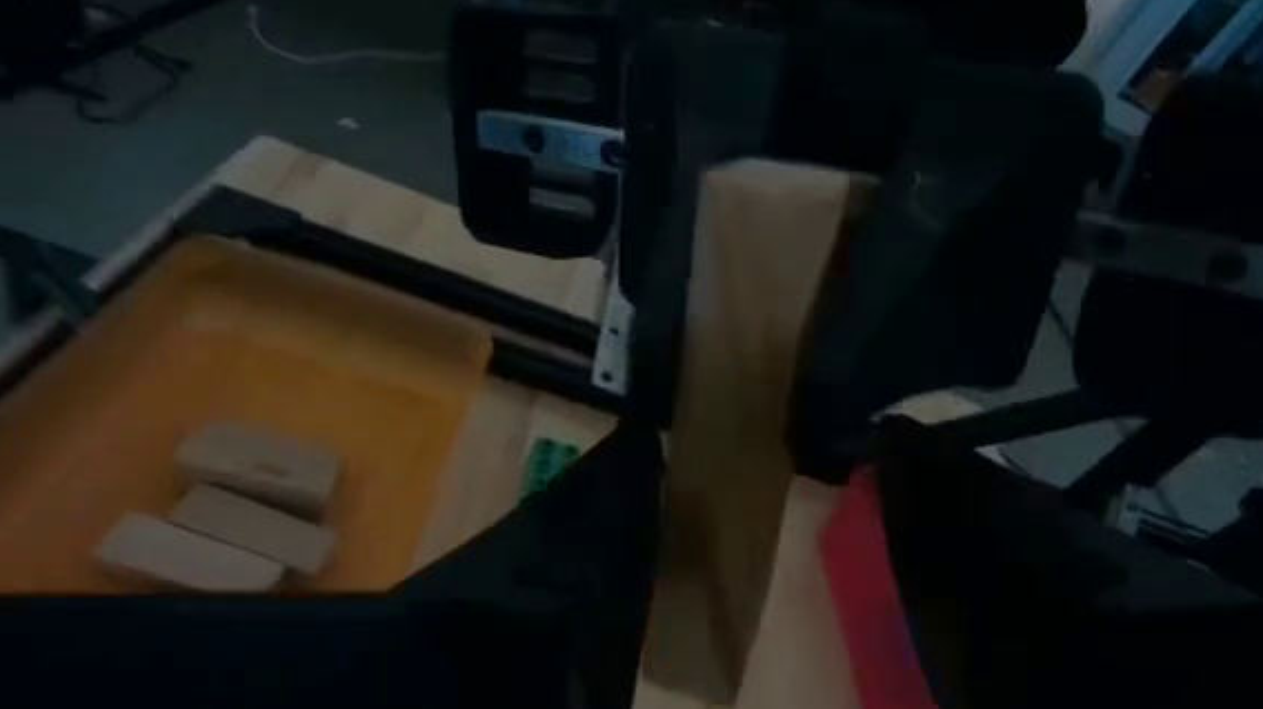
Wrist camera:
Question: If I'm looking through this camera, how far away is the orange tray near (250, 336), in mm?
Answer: around 461 millimeters

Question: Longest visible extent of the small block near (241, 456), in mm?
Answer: around 78 millimeters

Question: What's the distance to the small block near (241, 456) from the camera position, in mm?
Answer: around 379 millimeters

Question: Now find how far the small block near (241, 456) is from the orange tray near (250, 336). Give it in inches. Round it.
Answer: around 4 inches

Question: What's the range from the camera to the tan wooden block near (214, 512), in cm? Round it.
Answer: around 36 centimeters

